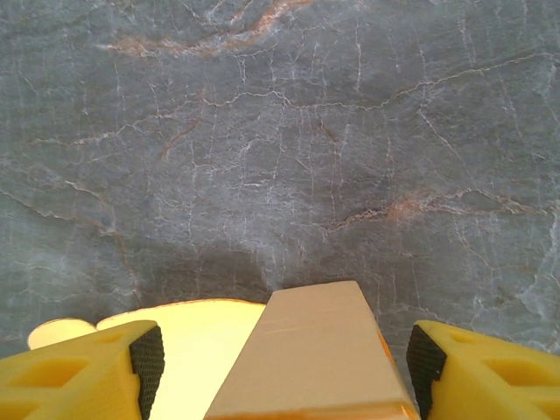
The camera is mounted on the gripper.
Prompt: please estimate depth for the surface at <541, 171>
Measure in centimetres.
Response: 14.5

Prompt: please estimate depth for the surface at <61, 83>
Measure in centimetres.
Response: 19.5

Prompt: please estimate depth for the surface at <206, 379>
Measure in centimetres.
Response: 17.7

Prompt: please estimate depth for the surface at <161, 199>
Measure in centimetres.
Response: 18.4

Prompt: please estimate depth for the surface at <510, 164>
Measure in centimetres.
Response: 14.7

Prompt: please estimate depth for the surface at <360, 53>
Measure in centimetres.
Response: 15.9

Prompt: Depth reading at the surface at <71, 221>, in centimetres?
Response: 19.7

